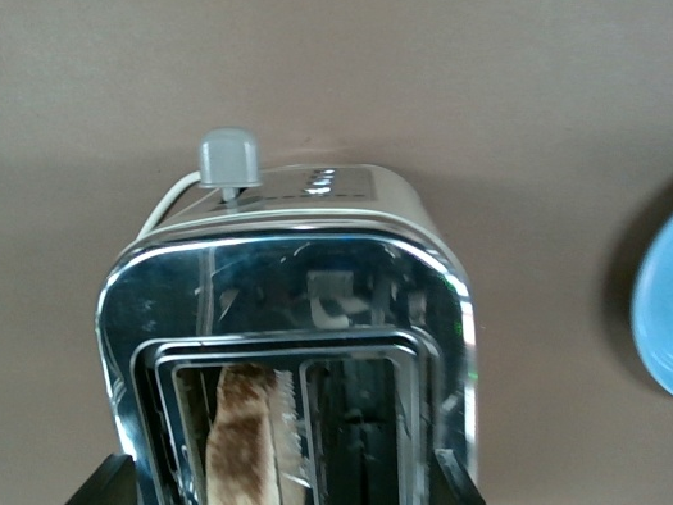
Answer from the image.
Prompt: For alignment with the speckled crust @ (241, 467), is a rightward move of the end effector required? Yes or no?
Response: No

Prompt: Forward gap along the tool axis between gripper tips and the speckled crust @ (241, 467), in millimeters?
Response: 6 millimeters

